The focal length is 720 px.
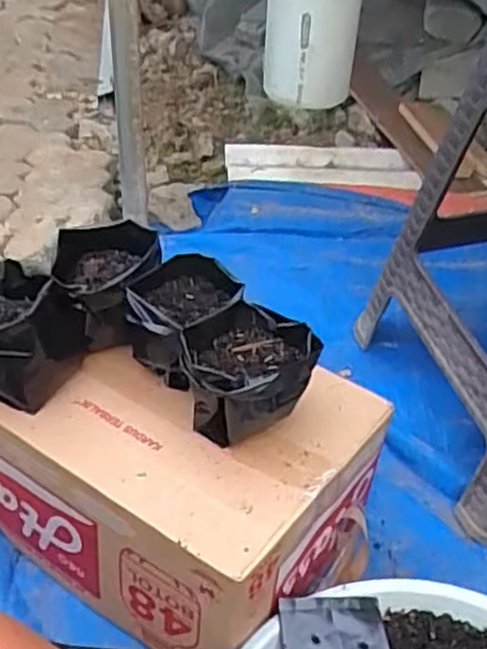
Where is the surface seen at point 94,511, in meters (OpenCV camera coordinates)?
(-0.125, 0.157, 0.596)

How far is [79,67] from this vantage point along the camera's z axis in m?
1.897

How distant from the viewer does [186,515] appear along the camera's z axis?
560 millimetres

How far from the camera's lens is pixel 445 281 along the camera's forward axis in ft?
3.735

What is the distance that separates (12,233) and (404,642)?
2.833 ft

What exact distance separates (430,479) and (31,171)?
99.8 centimetres

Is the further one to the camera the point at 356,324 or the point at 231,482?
the point at 356,324

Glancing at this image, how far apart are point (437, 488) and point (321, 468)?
269 millimetres

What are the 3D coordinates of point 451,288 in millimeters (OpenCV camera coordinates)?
(330, -56, 1137)

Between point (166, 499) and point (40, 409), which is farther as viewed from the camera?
point (40, 409)

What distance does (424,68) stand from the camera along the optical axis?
155.0 centimetres

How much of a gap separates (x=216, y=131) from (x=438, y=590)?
3.858ft

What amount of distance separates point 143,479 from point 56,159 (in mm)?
1002

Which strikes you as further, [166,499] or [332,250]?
[332,250]

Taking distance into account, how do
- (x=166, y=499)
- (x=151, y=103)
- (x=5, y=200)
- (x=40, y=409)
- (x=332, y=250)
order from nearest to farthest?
(x=166, y=499)
(x=40, y=409)
(x=332, y=250)
(x=5, y=200)
(x=151, y=103)

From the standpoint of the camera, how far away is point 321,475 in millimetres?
604

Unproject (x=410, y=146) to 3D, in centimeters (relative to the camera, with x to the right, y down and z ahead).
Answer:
(33.3, -35.4, 145.0)

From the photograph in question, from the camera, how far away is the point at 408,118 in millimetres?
1389

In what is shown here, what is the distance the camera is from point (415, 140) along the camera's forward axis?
1.447m

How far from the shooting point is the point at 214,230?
116.9 centimetres

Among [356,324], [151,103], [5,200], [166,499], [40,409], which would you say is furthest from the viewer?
[151,103]

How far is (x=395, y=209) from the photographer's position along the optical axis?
1240 mm

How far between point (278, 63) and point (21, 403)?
20.37 inches
